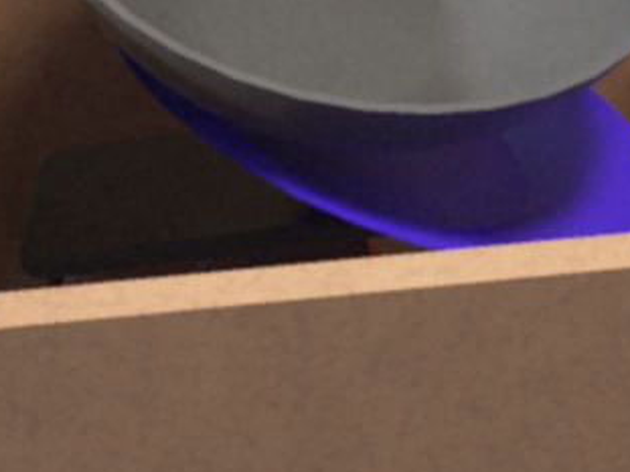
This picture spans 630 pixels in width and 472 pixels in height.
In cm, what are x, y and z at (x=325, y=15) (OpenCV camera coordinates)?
(0.3, -7.0, 51.5)

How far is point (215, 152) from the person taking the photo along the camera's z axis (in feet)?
1.85

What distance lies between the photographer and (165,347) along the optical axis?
25.7 centimetres

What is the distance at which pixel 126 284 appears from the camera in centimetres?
26.0

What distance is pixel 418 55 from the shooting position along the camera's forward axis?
51.0cm

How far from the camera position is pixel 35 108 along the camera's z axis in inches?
26.00

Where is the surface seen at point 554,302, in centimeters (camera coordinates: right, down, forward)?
(3.8, 1.1, 26.3)

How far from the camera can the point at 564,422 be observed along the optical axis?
276mm

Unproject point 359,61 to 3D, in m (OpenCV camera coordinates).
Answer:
(0.014, -0.054, 0.504)

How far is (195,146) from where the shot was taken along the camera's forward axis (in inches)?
22.40

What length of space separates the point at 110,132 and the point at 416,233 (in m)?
0.26

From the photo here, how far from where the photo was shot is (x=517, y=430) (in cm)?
27.6

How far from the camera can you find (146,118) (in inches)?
26.38
